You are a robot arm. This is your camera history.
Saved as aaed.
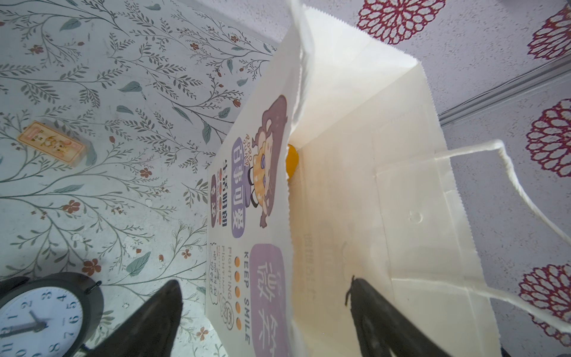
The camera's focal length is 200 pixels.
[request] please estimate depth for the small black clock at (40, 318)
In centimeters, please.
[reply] 20.2 centimeters
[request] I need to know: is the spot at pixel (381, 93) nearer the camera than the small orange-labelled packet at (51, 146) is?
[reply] yes
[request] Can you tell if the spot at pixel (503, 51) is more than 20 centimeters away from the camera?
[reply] yes
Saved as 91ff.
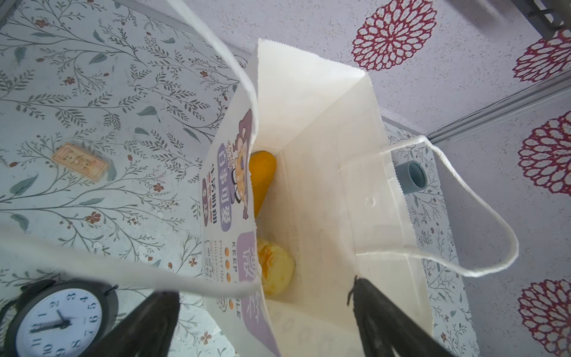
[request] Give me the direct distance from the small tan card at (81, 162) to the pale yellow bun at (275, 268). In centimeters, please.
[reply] 30.9 centimeters
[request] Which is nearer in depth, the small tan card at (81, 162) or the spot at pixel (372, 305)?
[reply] the spot at pixel (372, 305)
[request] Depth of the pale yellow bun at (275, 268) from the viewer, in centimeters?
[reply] 25.2 centimeters
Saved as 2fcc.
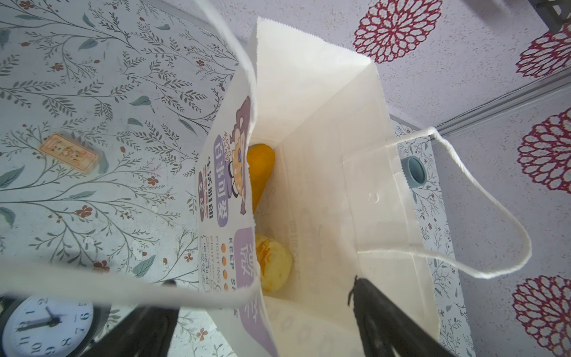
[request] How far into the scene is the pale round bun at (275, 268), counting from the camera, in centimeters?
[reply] 24.6 centimeters
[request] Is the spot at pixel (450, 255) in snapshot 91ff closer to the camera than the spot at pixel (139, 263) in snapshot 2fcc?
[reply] no
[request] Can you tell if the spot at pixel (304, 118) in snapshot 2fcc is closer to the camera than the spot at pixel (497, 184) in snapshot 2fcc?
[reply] yes
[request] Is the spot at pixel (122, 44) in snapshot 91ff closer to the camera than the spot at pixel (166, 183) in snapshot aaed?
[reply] no
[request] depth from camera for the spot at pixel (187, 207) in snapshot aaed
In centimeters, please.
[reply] 31.0 centimeters
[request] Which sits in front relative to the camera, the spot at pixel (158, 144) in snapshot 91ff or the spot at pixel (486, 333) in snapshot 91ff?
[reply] the spot at pixel (158, 144) in snapshot 91ff
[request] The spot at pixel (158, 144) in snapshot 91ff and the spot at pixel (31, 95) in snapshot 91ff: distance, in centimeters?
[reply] 18.3 centimeters
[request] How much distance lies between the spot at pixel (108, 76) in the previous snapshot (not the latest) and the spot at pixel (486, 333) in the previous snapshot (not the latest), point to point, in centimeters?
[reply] 109.2 centimeters
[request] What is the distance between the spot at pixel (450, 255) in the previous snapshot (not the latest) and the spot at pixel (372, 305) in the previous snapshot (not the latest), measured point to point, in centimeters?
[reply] 74.7 centimeters
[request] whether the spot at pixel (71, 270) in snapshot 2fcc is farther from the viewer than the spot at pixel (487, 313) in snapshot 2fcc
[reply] no
